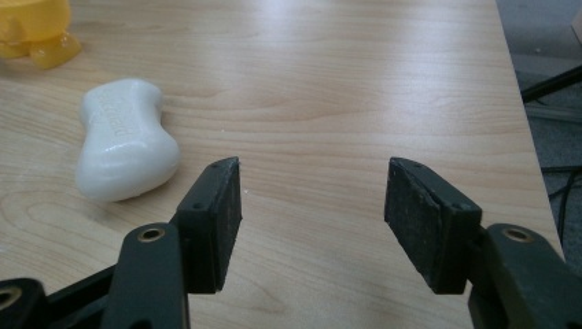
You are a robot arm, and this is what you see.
[request] Looking at this photo, what's the depth of the spot at (486, 95)?
[reply] ~193 mm
[request] Distance of the spot at (483, 56) from the lens?
[reply] ~224 mm
[request] does the white soap bar near (125, 139) sit closer to the lens than the spot at (350, 287) does
Write 1 for yes and 0 for no.
[reply] 0
[request] How far does the camera sit from the spot at (83, 225)?
[reply] ~152 mm
[request] Say how far the spot at (264, 21) is from the white soap bar near (125, 139).
[reply] ~218 mm
[request] Which object has the greater depth, the spot at (283, 98) or the spot at (264, 21)?
[reply] the spot at (264, 21)
